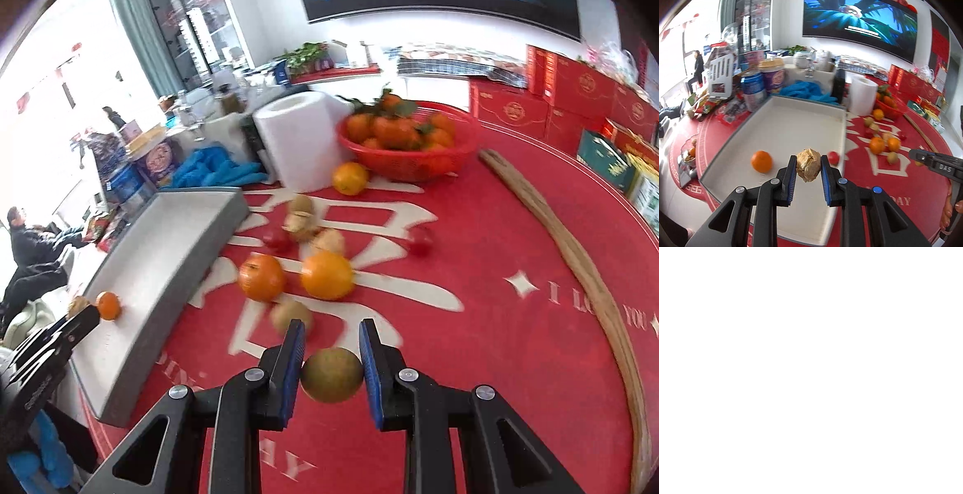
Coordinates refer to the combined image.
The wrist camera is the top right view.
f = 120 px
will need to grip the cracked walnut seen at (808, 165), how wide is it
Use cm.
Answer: 2.3 cm
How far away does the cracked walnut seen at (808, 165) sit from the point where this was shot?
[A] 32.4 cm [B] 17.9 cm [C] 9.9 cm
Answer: C
